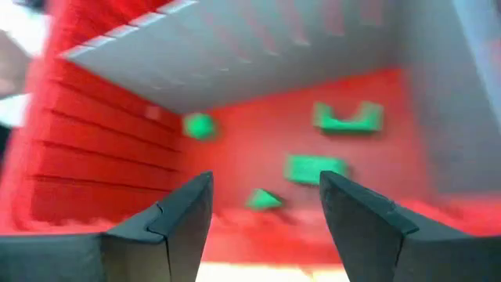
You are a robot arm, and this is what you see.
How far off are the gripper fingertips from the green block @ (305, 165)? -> 7.5 in
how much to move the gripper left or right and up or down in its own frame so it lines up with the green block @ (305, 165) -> right by 2.1 in, down by 2.9 in
